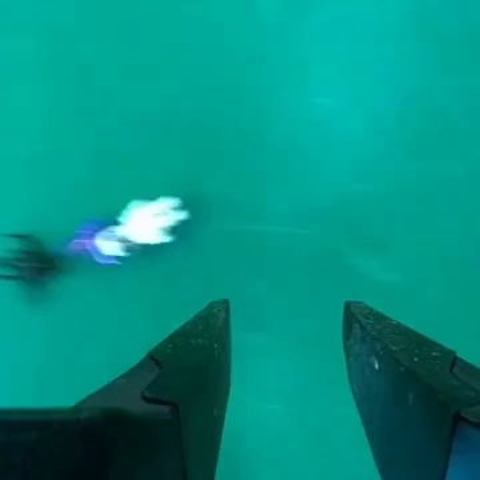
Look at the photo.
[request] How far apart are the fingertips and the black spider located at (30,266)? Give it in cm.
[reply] 13.3
